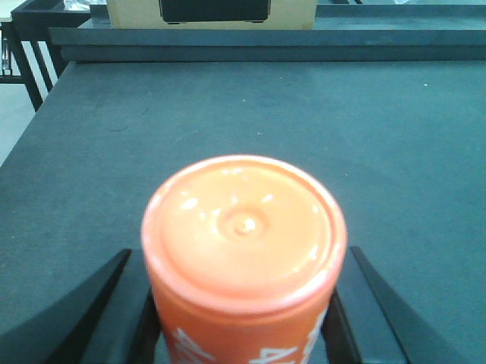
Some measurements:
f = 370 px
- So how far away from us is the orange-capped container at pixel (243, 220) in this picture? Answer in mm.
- Roughly 93 mm.
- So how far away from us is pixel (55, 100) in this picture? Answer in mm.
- Roughly 769 mm.
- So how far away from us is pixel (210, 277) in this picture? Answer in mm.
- Roughly 82 mm.
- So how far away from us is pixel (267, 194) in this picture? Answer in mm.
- Roughly 100 mm.
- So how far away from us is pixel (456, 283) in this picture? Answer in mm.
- Roughly 458 mm.
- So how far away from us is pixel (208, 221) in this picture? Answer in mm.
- Roughly 93 mm.
